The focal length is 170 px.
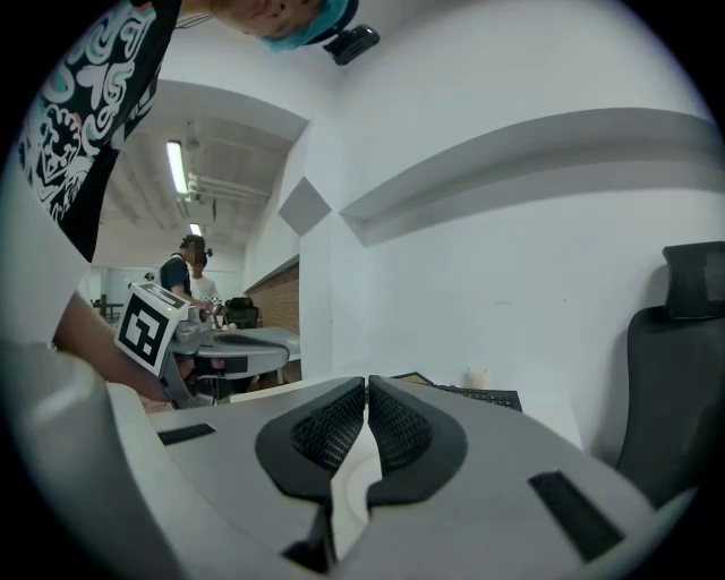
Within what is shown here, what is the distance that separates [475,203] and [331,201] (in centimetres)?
61.7

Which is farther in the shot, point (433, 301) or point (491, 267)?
point (433, 301)

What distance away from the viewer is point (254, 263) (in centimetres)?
249.2

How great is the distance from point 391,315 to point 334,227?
47.7 cm

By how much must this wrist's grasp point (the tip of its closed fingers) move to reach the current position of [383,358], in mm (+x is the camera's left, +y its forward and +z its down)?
(-84, 615, 249)

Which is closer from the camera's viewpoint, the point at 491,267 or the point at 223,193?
the point at 491,267

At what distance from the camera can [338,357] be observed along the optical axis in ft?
2.38

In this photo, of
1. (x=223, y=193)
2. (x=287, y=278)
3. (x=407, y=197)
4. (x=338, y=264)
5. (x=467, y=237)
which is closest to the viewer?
(x=467, y=237)

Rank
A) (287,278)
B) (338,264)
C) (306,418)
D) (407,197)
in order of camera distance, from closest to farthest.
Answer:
(306,418)
(407,197)
(338,264)
(287,278)

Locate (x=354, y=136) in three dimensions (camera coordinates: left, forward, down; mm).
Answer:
(67, 765, -855)

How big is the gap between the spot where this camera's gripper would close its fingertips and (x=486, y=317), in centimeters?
50.4

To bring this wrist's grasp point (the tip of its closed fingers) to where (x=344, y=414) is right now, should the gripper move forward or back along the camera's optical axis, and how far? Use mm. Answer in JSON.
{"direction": "back", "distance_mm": 20}

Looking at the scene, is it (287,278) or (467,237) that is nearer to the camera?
(467,237)

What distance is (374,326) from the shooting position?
776 mm

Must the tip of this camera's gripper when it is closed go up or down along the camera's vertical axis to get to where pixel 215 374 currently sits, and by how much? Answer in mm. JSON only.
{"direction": "down", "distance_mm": 22}

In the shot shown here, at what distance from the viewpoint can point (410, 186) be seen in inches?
21.04

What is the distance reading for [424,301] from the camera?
0.61 meters

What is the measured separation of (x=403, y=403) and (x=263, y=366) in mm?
145

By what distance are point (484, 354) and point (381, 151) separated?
0.85 metres

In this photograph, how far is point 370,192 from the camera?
1.975 feet

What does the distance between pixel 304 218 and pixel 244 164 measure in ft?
7.58

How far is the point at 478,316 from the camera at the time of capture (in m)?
0.47

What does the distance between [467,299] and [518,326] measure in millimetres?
173

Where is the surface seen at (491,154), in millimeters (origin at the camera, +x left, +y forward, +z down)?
(-349, 339, -378)

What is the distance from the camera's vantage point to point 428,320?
0.59 metres

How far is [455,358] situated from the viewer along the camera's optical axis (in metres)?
0.50

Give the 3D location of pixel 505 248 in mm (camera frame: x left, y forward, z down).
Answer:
(-414, 418, -122)
